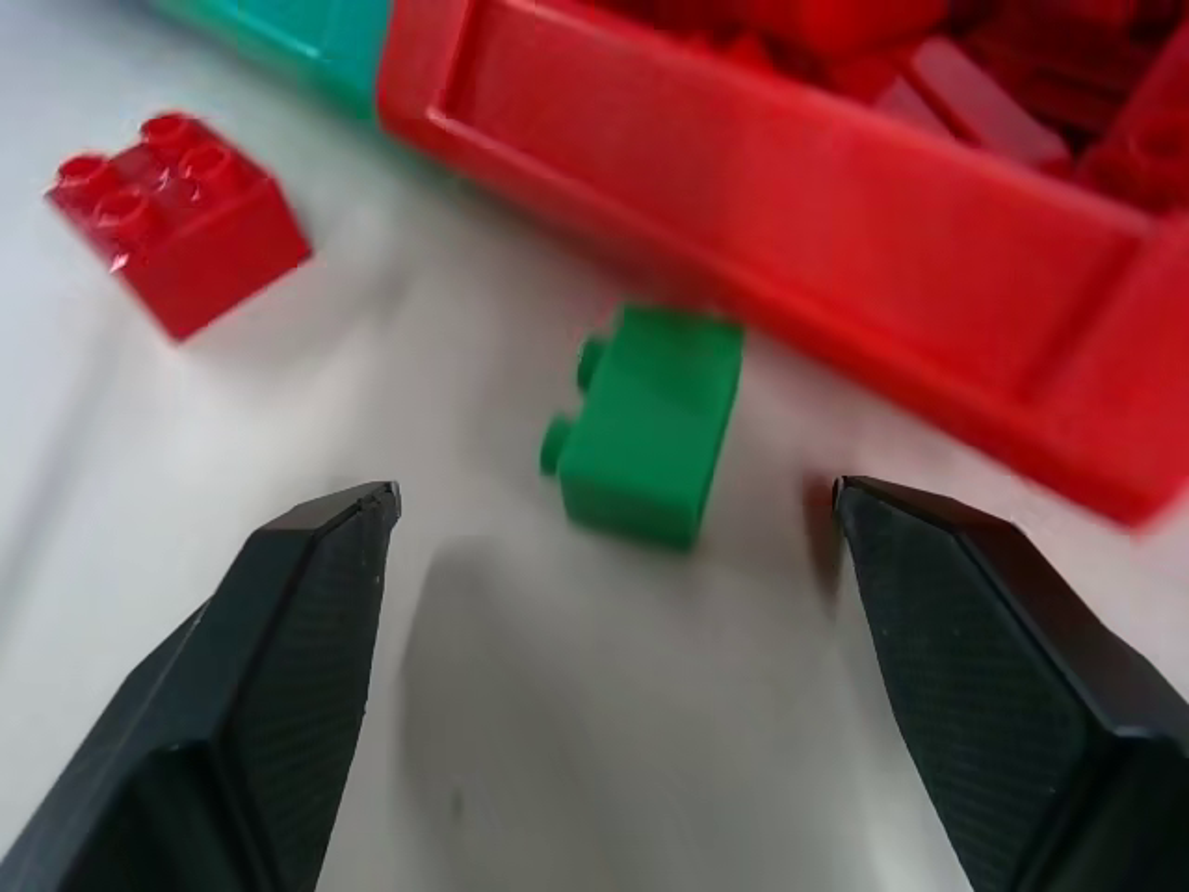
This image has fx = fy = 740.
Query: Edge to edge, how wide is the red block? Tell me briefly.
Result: Somewhere near 2.9 cm.
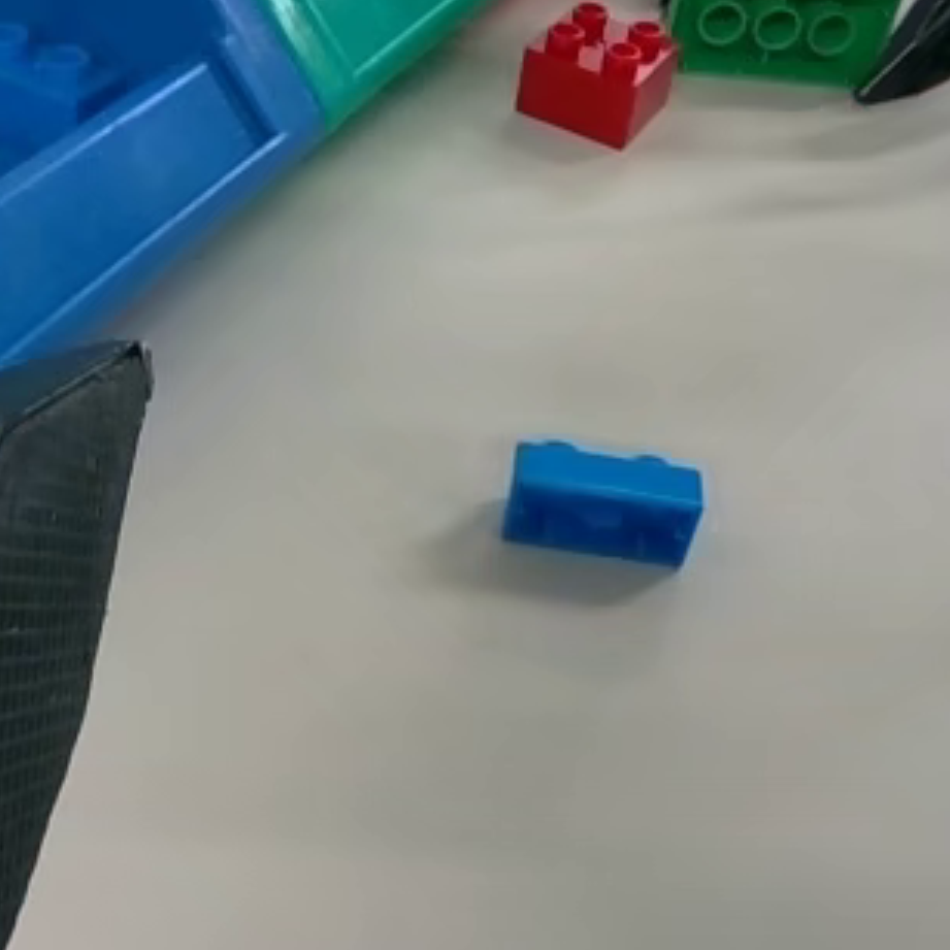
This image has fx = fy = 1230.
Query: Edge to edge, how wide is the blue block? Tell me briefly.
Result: Somewhere near 1.8 cm.
